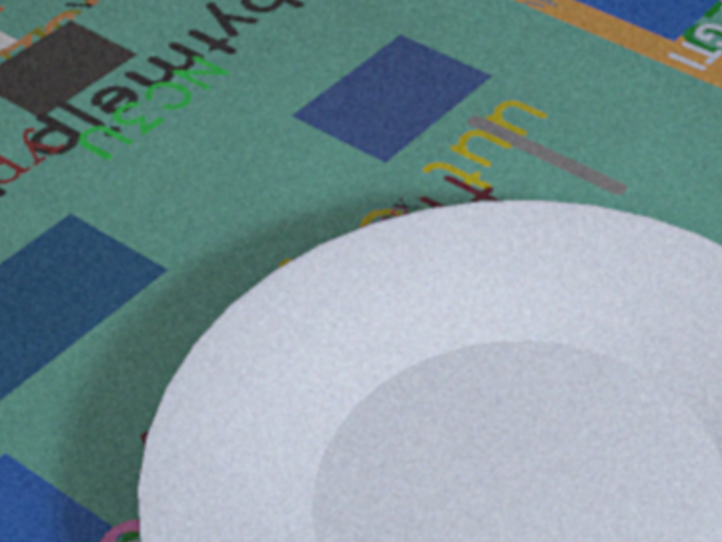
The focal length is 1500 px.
how far apart the point at (562, 374) and the point at (151, 486)
Measure in m. Answer: 0.129 m
how far apart the plate at (520, 502) and the point at (670, 326)
Measure in m. Answer: 0.080 m
how far apart the point at (626, 288) and the point at (7, 241)
Measure in m. Answer: 0.211 m
how far apart the point at (141, 69) and the point at (568, 402)
Measure in m. Answer: 0.235 m
Tell me if the plate at (520, 502) is beyond 0.18 m from the camera. Answer: Yes
